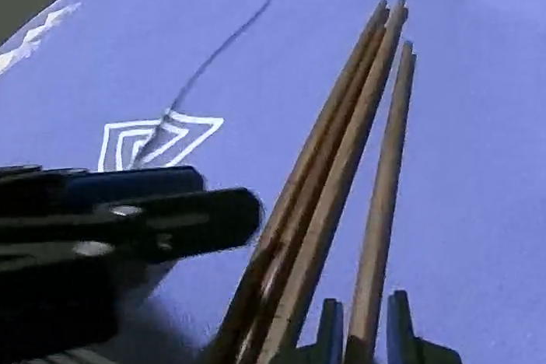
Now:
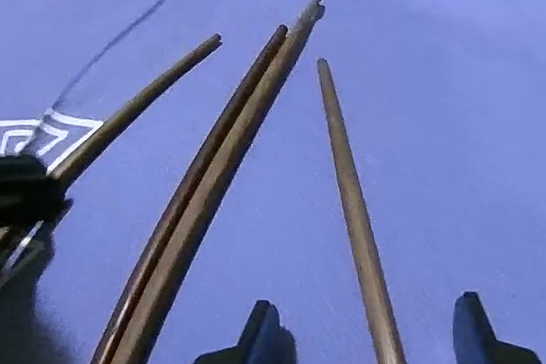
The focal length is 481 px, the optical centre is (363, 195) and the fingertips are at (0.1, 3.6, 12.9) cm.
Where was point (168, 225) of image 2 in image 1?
[295, 216]
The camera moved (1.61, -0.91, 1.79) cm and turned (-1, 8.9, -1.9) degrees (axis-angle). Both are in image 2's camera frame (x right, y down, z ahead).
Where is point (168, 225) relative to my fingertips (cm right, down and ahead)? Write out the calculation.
In image 1: (295, 216)
Lens distortion: too large to triangulate
Depth ~ 14.9 cm
Right of the camera ~ -6.4 cm
Down from the camera ~ 1.0 cm
From the fingertips = (right, down, depth) - fingertips = (-6.4, 1.0, 14.9) - (0.1, 3.6, 12.9) = (-6.5, -2.6, 2.0) cm
Would closing now pinch that exact spot? no
